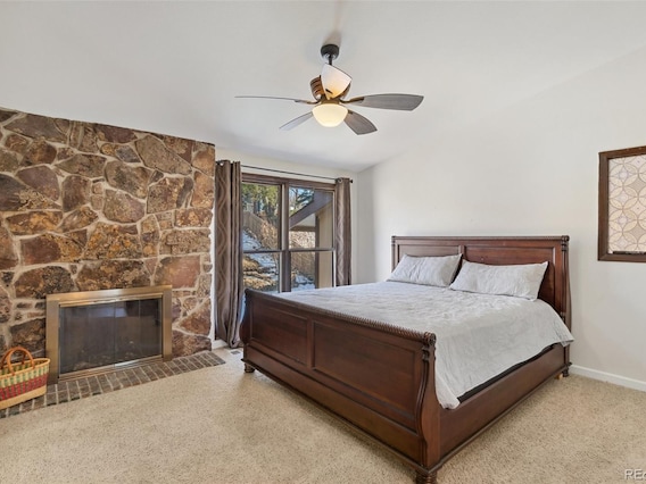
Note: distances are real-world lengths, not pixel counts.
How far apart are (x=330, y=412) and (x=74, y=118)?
3.33 metres

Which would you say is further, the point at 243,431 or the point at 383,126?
the point at 383,126

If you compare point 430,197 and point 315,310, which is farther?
point 430,197

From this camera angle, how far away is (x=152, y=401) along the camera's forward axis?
2.84 meters

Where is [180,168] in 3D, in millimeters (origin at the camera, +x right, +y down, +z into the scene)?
(-1545, -797, 3861)

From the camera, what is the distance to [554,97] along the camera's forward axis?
3.37 meters

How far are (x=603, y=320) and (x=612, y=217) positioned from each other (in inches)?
37.1

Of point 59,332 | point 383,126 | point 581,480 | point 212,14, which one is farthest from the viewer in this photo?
point 383,126

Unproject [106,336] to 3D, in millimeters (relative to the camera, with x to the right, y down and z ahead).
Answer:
(-2106, 925, 3489)

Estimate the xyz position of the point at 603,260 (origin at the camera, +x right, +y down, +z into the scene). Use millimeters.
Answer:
(2536, 169, 3084)

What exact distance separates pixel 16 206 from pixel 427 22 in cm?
356

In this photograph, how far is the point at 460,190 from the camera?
4.22 meters

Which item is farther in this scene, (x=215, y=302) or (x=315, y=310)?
(x=215, y=302)

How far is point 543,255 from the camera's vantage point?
131 inches

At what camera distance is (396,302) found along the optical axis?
9.76 ft

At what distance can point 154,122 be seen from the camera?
11.3ft

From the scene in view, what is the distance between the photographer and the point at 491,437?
224 centimetres

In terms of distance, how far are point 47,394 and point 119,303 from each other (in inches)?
35.4

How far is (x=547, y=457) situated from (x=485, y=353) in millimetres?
655

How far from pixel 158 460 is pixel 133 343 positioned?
1847mm

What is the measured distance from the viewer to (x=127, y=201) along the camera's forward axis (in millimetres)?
3559

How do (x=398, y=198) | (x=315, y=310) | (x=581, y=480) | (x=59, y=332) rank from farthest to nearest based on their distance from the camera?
(x=398, y=198), (x=59, y=332), (x=315, y=310), (x=581, y=480)

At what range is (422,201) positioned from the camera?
4.65 m
